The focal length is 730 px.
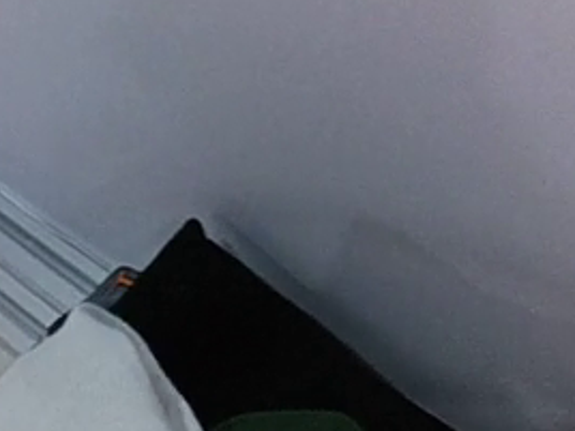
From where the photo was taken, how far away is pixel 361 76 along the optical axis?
0.533ft

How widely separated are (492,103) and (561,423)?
0.129 m

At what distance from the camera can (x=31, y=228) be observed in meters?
0.373

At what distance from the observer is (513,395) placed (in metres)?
0.229

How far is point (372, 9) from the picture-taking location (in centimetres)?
14.5

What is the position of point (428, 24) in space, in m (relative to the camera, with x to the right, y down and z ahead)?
(0.028, -0.038, 0.140)

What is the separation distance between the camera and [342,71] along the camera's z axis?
16.5 centimetres

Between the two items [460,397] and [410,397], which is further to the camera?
[410,397]

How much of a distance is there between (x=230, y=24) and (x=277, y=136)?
0.120 ft

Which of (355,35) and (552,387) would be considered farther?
(552,387)

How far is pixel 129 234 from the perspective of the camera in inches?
12.78

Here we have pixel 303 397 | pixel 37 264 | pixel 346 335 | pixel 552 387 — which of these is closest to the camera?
pixel 552 387

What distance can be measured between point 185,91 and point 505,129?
9.8 cm

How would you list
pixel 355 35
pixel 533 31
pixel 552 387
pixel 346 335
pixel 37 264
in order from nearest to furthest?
pixel 533 31 < pixel 355 35 < pixel 552 387 < pixel 346 335 < pixel 37 264

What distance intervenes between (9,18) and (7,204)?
0.542ft

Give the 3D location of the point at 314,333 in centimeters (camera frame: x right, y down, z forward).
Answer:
(0.9, 3.9, 24.1)

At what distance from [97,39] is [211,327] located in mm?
97

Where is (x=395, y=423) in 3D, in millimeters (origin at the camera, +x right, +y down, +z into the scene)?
(38, 71, 244)

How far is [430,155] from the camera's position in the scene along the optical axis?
16.9 cm

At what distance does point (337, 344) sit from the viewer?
244mm

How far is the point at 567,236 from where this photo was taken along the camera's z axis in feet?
0.528

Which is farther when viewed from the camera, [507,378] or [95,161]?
[95,161]

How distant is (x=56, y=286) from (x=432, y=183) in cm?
23.5
